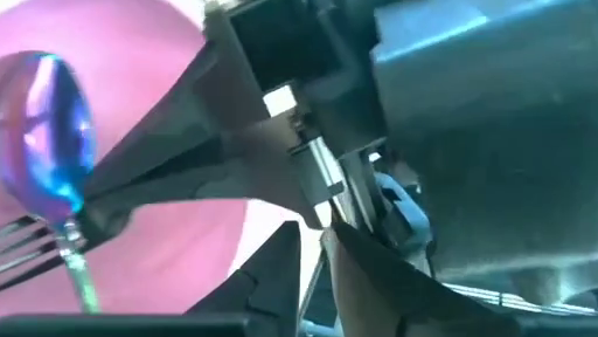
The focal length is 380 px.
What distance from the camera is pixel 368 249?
85 millimetres

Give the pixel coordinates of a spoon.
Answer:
[47,136]

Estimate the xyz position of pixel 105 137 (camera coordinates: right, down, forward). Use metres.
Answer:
(-0.095, -0.015, 0.181)

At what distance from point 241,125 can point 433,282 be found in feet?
0.221

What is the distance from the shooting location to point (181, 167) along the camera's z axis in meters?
0.122

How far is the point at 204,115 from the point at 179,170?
23 mm

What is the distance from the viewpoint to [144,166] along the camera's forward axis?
4.77 inches

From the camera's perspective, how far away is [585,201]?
6.8cm

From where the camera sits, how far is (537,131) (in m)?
0.063

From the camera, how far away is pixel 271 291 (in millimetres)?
65

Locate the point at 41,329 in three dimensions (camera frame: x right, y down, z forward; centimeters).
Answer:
(-2.4, 1.5, 3.4)

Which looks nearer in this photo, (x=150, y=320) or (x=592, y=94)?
(x=150, y=320)

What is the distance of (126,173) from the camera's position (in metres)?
0.123

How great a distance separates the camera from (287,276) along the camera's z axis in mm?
71

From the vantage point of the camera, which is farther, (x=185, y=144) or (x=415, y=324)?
(x=185, y=144)

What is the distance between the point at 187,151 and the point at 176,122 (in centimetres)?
1.0

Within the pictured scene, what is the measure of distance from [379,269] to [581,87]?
45 mm

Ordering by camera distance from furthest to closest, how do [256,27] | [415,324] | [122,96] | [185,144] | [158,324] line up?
[122,96]
[185,144]
[256,27]
[415,324]
[158,324]
